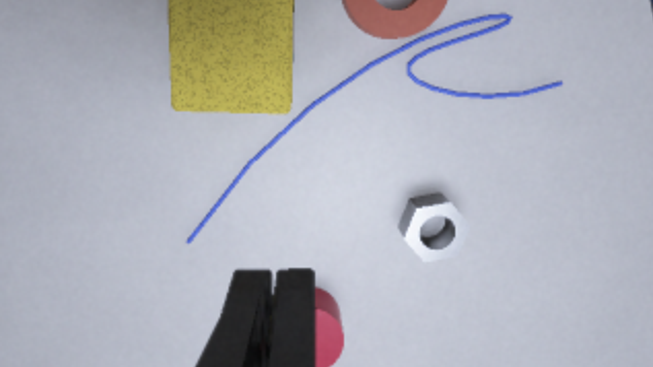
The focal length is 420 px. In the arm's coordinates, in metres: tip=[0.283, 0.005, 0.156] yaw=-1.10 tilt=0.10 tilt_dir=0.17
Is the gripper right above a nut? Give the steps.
Nut: pixel (443, 238)
Spot straight below the gripper: (291, 144)
Offset right in the image ≈ 0.104 m
Offset up in the image ≈ -0.064 m
Image right, in the arm's axes = (cos(yaw), sin(yaw)) = (cos(-1.10), sin(-1.10)) = (0.454, -0.891)
Image up, in the arm's axes = (-sin(yaw), cos(yaw)) = (0.891, 0.454)
Move = offset right * image right + offset up * image up = 0.104 * (0.454, -0.891) + (-0.064) * (0.891, 0.454) = (-0.010, -0.122) m
New position = tip + move = (0.283, 0.005) + (-0.010, -0.122) = (0.273, -0.117) m
Length of the move = sqrt((-0.010)^2 + (-0.122)^2) = 0.122 m
Lined up (within 0.02 m)? 0.122 >= 0.02, so no
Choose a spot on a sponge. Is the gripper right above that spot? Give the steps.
Sponge: pixel (229, 13)
Spot straight below the gripper: (291, 144)
Offset right in the image ≈ -0.031 m
Offset up in the image ≈ 0.081 m
Image right, in the arm's axes = (cos(yaw), sin(yaw)) = (cos(-1.10), sin(-1.10)) = (0.454, -0.891)
Image up, in the arm's axes = (-sin(yaw), cos(yaw)) = (0.891, 0.454)
Move = offset right * image right + offset up * image up = -0.031 * (0.454, -0.891) + 0.081 * (0.891, 0.454) = (0.058, 0.064) m
New position = tip + move = (0.283, 0.005) + (0.058, 0.064) = (0.341, 0.069) m
Length of the move = sqrt(0.058^2 + 0.064^2) = 0.086 m
Lined up (within 0.02 m)? 0.086 >= 0.02, so no
